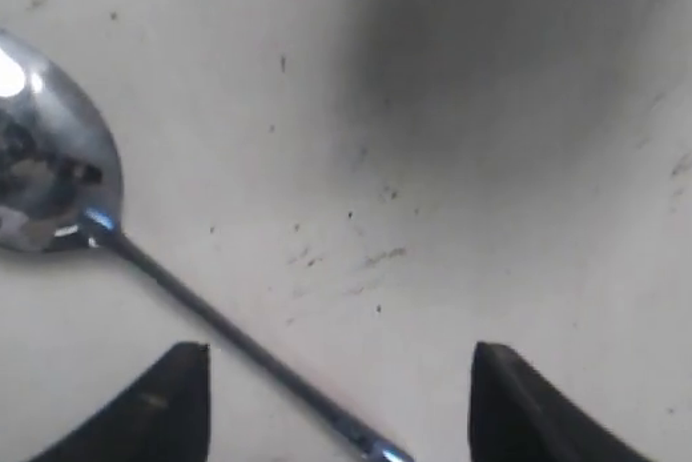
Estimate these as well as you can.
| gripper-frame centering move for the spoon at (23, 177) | left by 6.9 centimeters, up by 3.0 centimeters |
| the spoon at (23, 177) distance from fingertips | 8.3 centimeters |
